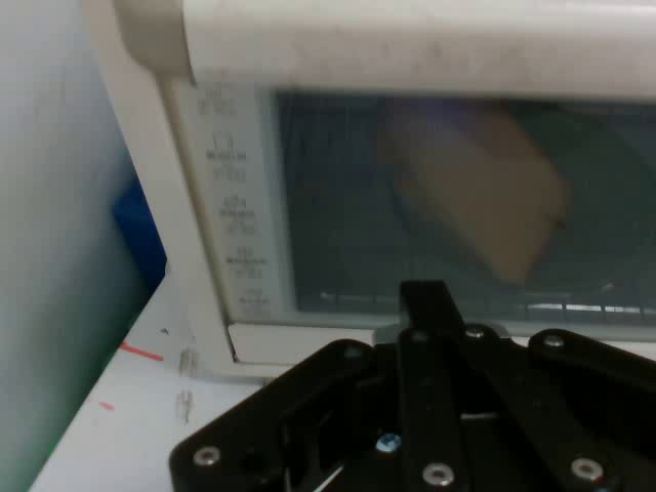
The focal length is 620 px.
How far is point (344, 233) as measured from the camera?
0.988 feet

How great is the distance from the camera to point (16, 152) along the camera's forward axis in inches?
17.88

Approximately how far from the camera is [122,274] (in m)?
0.60

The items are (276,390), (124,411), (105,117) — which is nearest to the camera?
(276,390)

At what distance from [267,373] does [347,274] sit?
9.7cm

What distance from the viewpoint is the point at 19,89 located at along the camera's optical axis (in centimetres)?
44.9

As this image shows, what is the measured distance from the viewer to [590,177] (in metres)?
0.27

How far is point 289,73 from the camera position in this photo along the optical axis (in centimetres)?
14.7

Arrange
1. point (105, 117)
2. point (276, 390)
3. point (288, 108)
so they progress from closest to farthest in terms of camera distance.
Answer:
point (276, 390) → point (288, 108) → point (105, 117)

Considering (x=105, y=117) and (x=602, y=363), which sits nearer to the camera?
(x=602, y=363)

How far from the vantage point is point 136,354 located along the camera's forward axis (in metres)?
0.43

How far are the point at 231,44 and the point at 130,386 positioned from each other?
323 millimetres

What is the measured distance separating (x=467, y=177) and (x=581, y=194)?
52 millimetres

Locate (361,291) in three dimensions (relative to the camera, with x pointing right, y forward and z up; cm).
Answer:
(1.8, 33.7, -2.5)

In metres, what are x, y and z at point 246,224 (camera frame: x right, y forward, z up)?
(-0.037, 0.281, 0.009)

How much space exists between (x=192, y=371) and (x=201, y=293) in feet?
0.39

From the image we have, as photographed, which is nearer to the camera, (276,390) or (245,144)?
(276,390)

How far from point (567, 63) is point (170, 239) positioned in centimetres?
19.5

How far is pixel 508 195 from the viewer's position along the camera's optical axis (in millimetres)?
286

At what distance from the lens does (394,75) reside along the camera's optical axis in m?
0.15

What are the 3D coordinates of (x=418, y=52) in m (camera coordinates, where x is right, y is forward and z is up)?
(0.021, 0.143, 0.044)

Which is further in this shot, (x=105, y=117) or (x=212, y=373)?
(x=105, y=117)

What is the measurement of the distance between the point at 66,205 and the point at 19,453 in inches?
7.80
